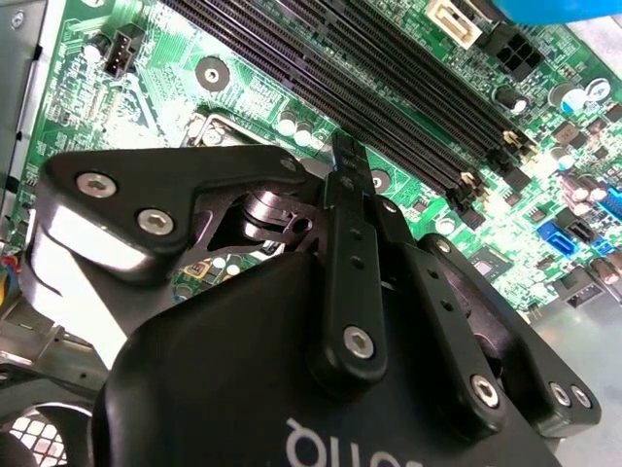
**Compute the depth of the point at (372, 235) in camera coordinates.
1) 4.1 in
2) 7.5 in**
1

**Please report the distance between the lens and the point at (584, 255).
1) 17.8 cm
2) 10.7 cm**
1

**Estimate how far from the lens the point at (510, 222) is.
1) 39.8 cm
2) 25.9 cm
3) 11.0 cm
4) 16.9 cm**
4

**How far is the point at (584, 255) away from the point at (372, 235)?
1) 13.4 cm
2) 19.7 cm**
1

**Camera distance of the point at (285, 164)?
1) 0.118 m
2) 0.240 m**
1

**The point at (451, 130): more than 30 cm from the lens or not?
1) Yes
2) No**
2

